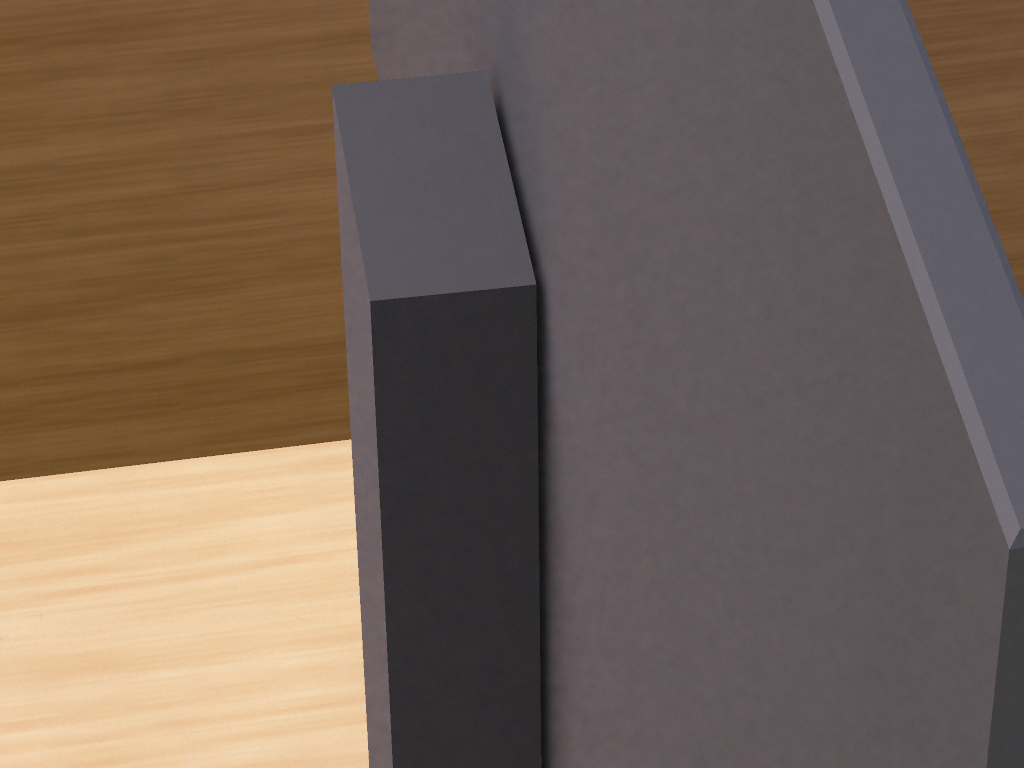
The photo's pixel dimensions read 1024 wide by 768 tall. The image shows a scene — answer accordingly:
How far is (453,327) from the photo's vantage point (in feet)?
1.800

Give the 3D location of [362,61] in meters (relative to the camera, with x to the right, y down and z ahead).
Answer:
(-0.044, -0.094, 1.067)

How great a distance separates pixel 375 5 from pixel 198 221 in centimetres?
26.7

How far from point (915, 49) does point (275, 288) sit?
32.05 inches

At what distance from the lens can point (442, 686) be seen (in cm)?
59.8

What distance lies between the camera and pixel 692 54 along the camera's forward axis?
38.6 cm

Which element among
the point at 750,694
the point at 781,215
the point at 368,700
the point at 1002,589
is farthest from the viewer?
the point at 368,700

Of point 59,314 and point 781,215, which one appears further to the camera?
point 59,314

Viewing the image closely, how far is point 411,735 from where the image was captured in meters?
0.605

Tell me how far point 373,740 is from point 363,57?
43.4cm

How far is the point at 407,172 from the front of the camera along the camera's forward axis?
0.567 metres

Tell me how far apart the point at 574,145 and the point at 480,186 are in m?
0.071

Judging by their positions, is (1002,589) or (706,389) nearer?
(1002,589)

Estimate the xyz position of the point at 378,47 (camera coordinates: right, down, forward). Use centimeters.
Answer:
(-3.1, -7.8, 84.2)

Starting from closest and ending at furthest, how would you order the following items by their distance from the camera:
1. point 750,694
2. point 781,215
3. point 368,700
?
point 781,215 → point 750,694 → point 368,700

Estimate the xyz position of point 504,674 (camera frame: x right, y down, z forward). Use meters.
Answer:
(-0.001, 0.048, 0.598)

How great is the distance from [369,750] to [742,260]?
32.7cm

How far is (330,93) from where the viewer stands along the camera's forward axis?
1072mm

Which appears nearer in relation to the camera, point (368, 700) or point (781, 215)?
point (781, 215)

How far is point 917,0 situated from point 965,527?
0.822 metres

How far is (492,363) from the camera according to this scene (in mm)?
554

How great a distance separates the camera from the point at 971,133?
112.2 centimetres

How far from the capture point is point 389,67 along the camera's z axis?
2.671 feet
